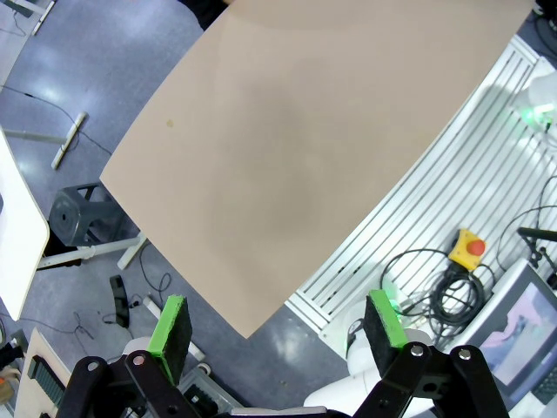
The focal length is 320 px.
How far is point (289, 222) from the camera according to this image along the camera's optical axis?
678 mm

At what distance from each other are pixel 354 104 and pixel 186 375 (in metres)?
1.681

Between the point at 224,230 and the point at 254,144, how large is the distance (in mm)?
205

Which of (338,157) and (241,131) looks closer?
(338,157)

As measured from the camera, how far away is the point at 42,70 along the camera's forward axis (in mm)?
2016

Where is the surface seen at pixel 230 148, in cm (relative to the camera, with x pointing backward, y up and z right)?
(-70.1, 15.1, -10.8)

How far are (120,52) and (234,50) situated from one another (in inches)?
64.51

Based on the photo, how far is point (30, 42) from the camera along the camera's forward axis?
6.854 feet

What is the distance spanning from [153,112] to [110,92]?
1.452 m

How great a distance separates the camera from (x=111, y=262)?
186.0 centimetres

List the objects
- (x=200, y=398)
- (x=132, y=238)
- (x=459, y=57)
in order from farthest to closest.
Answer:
1. (x=132, y=238)
2. (x=200, y=398)
3. (x=459, y=57)

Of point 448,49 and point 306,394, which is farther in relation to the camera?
point 306,394

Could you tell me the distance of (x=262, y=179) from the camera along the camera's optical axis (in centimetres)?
68.7

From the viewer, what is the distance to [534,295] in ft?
2.014

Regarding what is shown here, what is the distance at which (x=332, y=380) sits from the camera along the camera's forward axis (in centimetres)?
158.2

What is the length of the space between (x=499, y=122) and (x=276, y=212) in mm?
645

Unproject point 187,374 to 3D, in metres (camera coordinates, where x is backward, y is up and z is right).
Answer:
(-1.622, -0.927, -0.524)

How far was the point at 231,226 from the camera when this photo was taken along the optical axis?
2.326 feet

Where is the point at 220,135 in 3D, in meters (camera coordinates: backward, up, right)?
(-0.705, 0.183, -0.132)

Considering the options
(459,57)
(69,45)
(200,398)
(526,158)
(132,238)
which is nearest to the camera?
(459,57)

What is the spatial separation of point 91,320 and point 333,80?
224.3 centimetres

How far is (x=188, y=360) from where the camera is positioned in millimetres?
1752

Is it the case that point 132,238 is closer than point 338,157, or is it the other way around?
point 338,157
